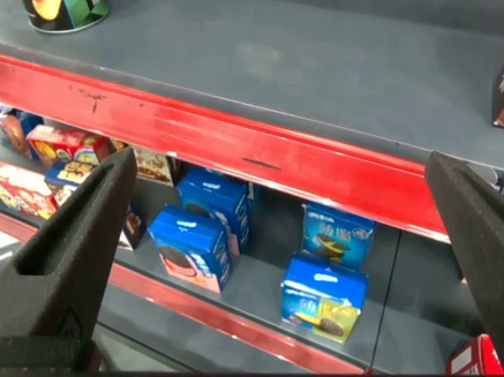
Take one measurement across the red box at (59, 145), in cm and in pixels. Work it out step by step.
Physical size ≈ 13.7 cm
Endpoints: (31, 145), (107, 145)
Apparent size = 107 − 31 = 76 px
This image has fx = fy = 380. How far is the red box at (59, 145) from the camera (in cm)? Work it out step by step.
Depth = focal length × physical size / apparent size = 380 × 13.7 / 76 = 68.5 cm
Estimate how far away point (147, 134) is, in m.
0.275
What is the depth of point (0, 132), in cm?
77.5
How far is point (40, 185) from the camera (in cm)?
62.0
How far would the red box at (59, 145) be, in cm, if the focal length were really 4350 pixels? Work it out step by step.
Depth = focal length × physical size / apparent size = 4350 × 13.7 / 76 = 784.1 cm
